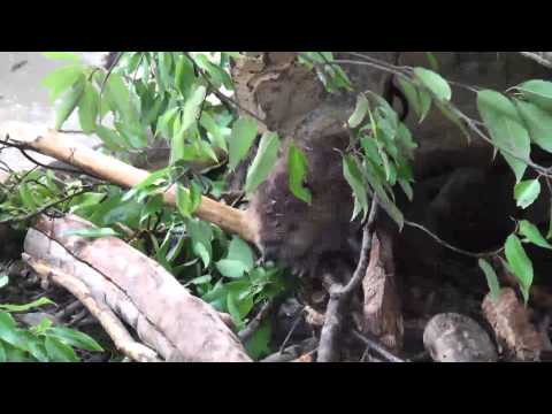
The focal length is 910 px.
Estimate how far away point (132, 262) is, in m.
1.690
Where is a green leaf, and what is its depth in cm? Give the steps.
Position in the image: (505, 129)
Opposite edges: (487, 90), (524, 173)
Size in the image = sqrt((524 - 487)^2 + (173 - 90)^2) = 91 px
True size ≈ 12.1 cm
Distance from the camera = focal length * true size / size in the image = 910 * 12.1 / 91 = 121.0 cm
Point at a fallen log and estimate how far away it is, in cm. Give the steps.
Position in the image: (130, 293)
Opposite edges: (31, 229), (250, 360)
Size in the image = sqrt((250 - 31)^2 + (360 - 229)^2) = 255 px
True size ≈ 45.3 cm
Distance from the camera = focal length * true size / size in the image = 910 * 45.3 / 255 = 161.7 cm
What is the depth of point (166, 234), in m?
1.927
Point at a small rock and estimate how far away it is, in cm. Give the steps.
Position in the image: (458, 340)
Opposite edges: (424, 330), (496, 352)
Size in the image = sqrt((496 - 424)^2 + (352 - 330)^2) = 75 px
True size ≈ 11.6 cm
Distance from the camera = focal length * true size / size in the image = 910 * 11.6 / 75 = 140.7 cm
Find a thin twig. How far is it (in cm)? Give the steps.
Position in the image: (345, 294)
Opposite edges: (320, 361), (376, 198)
Size in the image = sqrt((376 - 320)^2 + (361 - 198)^2) = 172 px
True size ≈ 28.0 cm
Distance from the camera = focal length * true size / size in the image = 910 * 28.0 / 172 = 148.1 cm
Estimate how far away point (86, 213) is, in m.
1.970
